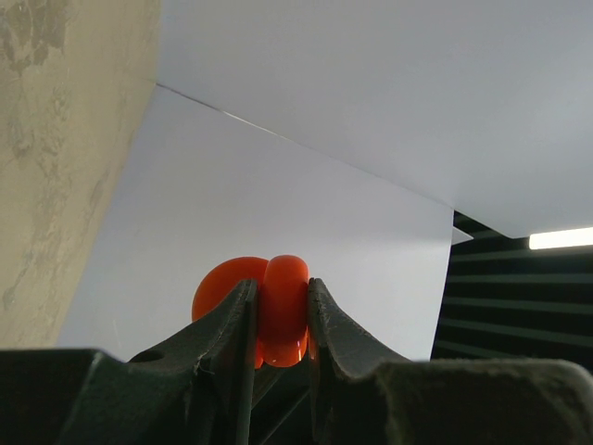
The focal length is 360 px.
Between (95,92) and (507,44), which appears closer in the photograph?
(95,92)

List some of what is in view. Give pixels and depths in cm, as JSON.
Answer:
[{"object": "red charging case", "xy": [279, 311], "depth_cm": 13.5}]

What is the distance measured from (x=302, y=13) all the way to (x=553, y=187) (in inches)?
28.63

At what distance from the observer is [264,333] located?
13.5 centimetres

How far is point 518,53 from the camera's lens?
53.1cm

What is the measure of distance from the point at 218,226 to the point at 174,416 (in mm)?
774

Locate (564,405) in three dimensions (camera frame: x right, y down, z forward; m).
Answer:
(0.023, 0.016, 0.031)

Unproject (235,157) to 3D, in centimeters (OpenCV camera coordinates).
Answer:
(-15.6, -16.3, 85.7)

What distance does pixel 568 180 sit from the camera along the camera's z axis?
822mm

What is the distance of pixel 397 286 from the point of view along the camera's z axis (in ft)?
3.289

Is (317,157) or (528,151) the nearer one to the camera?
(528,151)

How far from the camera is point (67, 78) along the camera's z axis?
289 mm

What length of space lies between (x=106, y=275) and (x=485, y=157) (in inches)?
33.17

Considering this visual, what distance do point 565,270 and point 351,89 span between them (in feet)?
6.131

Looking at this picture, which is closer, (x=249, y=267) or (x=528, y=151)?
(x=249, y=267)

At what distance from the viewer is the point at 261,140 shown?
35.28 inches

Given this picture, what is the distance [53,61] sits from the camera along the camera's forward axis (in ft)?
0.843

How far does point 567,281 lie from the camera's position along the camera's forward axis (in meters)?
1.900
